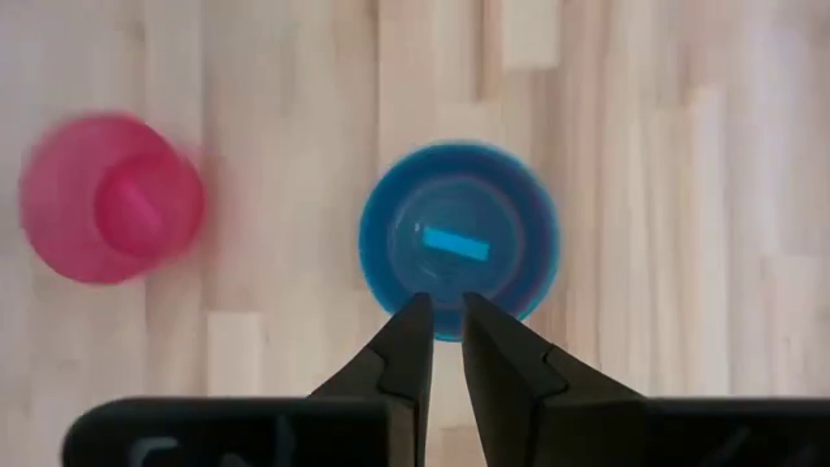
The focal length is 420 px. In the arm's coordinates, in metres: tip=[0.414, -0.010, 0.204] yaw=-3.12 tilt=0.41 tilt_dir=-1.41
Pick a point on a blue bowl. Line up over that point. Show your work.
Blue bowl: pixel (457, 240)
Going straight down, the gripper lands at: (444, 276)
Gap right in the image ≈ 0.010 m
Gap up in the image ≈ 0.025 m
Image right, in the arm's axes = (cos(yaw), sin(yaw)) = (cos(-3.12), sin(-3.12)) = (-1.000, -0.022)
Image up, in the arm's axes = (-sin(yaw), cos(yaw)) = (0.022, -1.000)
Move = gap right · image right + gap up · image up = 0.010 · (-1.000, -0.022) + 0.025 · (0.022, -1.000) = (-0.009, -0.025) m
Goal = tip + move = (0.414, -0.010) + (-0.009, -0.025) = (0.405, -0.035) m
Length of the move = √((-0.009)² + (-0.025)²) = 0.027 m
Lined up already (within 0.02 m)? 0.027 ≥ 0.02, so no
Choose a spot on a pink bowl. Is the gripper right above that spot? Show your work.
Pink bowl: pixel (110, 199)
Going straight down, the gripper lands at: (444, 276)
Gap right in the image ≈ -0.259 m
Gap up in the image ≈ 0.058 m
Image right, in the arm's axes = (cos(yaw), sin(yaw)) = (cos(-3.12), sin(-3.12)) = (-1.000, -0.022)
Image up, in the arm's axes = (-sin(yaw), cos(yaw)) = (0.022, -1.000)
Move = gap right · image right + gap up · image up = -0.259 · (-1.000, -0.022) + 0.058 · (0.022, -1.000) = (0.260, -0.052) m
Goal = tip + move = (0.414, -0.010) + (0.260, -0.052) = (0.674, -0.062) m
Length of the move = √(0.260² + (-0.052)²) = 0.265 m
Lined up (within 0.02 m)? 0.265 ≥ 0.02, so no
